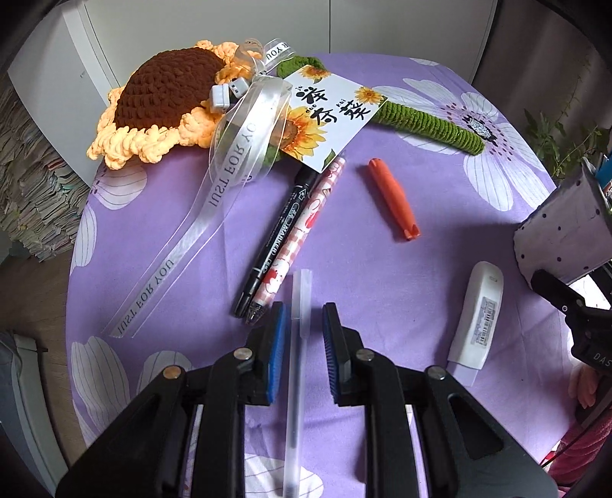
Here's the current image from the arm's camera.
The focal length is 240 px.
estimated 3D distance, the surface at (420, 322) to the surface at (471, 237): 8 cm
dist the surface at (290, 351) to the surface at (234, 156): 12 cm
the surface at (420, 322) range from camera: 12 cm
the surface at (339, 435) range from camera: 10 cm
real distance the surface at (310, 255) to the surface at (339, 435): 11 cm
